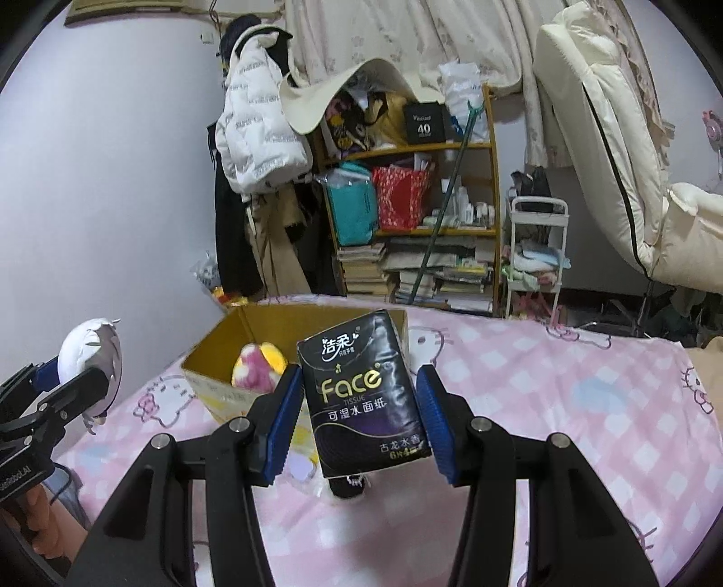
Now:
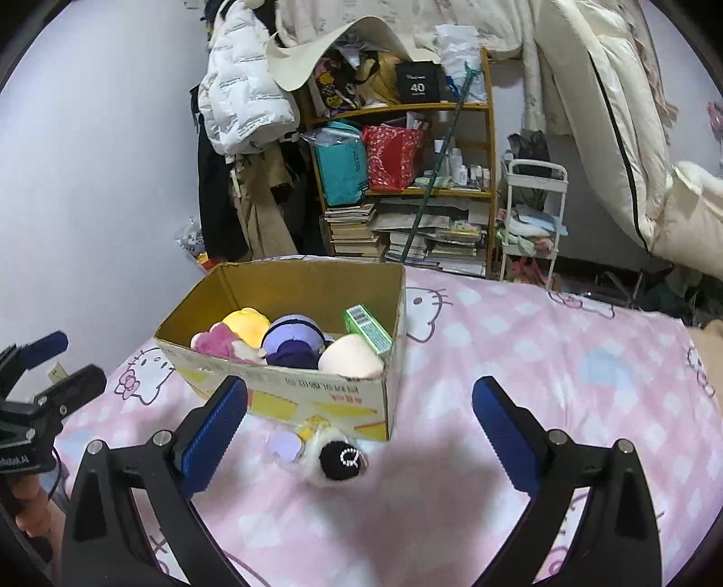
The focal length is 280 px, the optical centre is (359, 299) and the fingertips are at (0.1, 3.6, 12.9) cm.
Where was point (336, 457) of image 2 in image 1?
[343, 478]
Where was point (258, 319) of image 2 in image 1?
[275, 354]
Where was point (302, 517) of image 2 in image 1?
[310, 530]
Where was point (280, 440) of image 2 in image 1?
[294, 462]
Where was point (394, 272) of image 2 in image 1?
[398, 315]
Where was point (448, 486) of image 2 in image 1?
[442, 505]
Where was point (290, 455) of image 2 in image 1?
[302, 475]
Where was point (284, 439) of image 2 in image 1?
[297, 461]
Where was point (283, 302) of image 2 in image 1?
[297, 340]
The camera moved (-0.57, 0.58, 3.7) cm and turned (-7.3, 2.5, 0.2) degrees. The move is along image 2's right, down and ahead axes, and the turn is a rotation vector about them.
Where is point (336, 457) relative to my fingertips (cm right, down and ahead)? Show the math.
Same point in image 1: (343, 478)
Lens distortion: too large to triangulate
Depth by eye ≈ 20.3 cm
Right of the camera ≈ -1.9 cm
Down from the camera ≈ 13.0 cm
Offset = (right, down, depth) - fingertips = (-1.9, 13.0, 20.3) - (0.1, 3.6, 12.9) = (-2.0, 9.4, 7.4) cm
Between the fingers? no
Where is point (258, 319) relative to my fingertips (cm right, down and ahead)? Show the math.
Same point in image 1: (275, 354)
Lens distortion: small
Without the rotation = (275, 354) rotated by (7.3, -2.5, -0.2) degrees = (263, 318)
Shift in x = 263 - 258 = 5 px, too small to triangulate
Depth by eye ≈ 33.9 cm
Right of the camera ≈ -12.9 cm
Down from the camera ≈ 2.5 cm
Offset = (right, down, depth) - fingertips = (-12.9, 2.5, 33.9) - (0.1, 3.6, 12.9) = (-13.0, -1.1, 21.0) cm
Between the fingers? no
